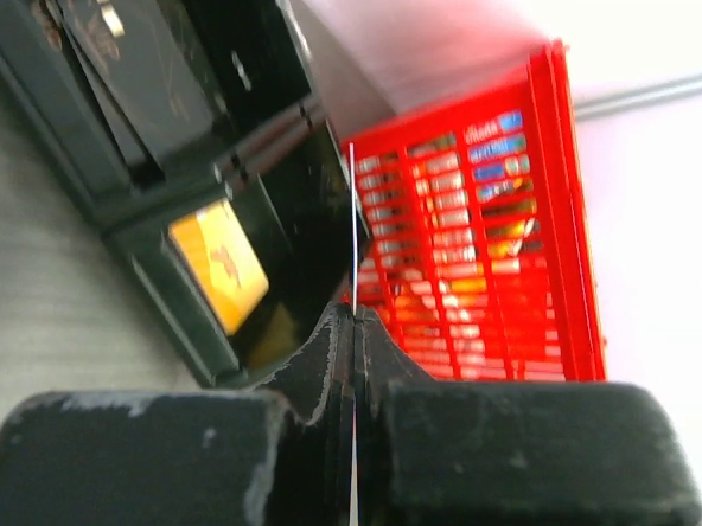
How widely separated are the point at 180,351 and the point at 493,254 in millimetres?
240

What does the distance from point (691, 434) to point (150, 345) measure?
688mm

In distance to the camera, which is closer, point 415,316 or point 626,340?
point 415,316

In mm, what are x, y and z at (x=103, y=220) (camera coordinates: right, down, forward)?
(-119, -20, 225)

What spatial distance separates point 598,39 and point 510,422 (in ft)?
2.336

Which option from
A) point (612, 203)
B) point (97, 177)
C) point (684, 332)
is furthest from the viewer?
point (612, 203)

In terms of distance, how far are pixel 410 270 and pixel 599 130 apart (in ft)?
1.695

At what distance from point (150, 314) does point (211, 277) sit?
0.041 meters

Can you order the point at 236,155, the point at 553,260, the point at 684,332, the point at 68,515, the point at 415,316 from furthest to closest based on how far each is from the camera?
the point at 684,332, the point at 415,316, the point at 553,260, the point at 236,155, the point at 68,515

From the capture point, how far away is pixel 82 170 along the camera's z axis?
0.215 meters

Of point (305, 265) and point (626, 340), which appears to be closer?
point (305, 265)

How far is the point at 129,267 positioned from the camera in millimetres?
238

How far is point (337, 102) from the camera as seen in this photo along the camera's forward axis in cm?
54.7

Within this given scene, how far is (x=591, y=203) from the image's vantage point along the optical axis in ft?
2.358

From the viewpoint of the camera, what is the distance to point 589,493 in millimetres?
29

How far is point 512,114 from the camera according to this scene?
325mm

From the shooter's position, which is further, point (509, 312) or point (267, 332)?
point (509, 312)

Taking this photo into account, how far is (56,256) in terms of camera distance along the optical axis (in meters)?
0.234

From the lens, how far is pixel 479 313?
0.398m

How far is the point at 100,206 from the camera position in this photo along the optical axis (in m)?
0.222

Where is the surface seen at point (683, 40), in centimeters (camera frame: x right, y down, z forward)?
(43.5, -29.1, 59.0)

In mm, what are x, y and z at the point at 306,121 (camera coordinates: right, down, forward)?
(-30, -95, 313)

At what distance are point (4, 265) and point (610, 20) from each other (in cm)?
66.5
